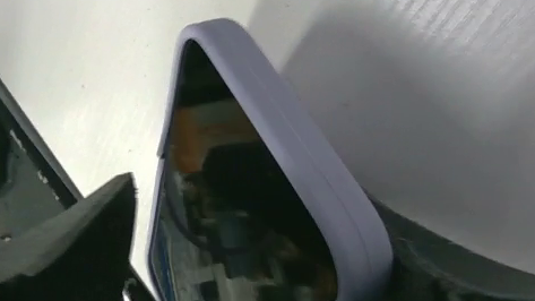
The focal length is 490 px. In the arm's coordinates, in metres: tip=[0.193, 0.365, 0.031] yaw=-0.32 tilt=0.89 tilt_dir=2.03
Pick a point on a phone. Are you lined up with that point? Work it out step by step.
Phone: pixel (272, 257)
Going straight down, the gripper lands at: (229, 184)
Error right in the image ~ 0.035 m
Error up in the image ~ 0.001 m
Image right, in the arm's axes = (cos(yaw), sin(yaw)) = (cos(-0.32), sin(-0.32)) = (0.949, -0.315)
Image up, in the arm's axes = (-sin(yaw), cos(yaw)) = (0.315, 0.949)
Move = error right * image right + error up * image up = 0.035 * (0.949, -0.315) + 0.001 * (0.315, 0.949) = (0.034, -0.010) m
Target = tip + move = (0.193, 0.365) + (0.034, -0.010) = (0.227, 0.355) m
Distance to move = sqrt(0.034**2 + (-0.010)**2) = 0.035 m
Lined up (within 0.02 m)? 0.035 >= 0.02, so no
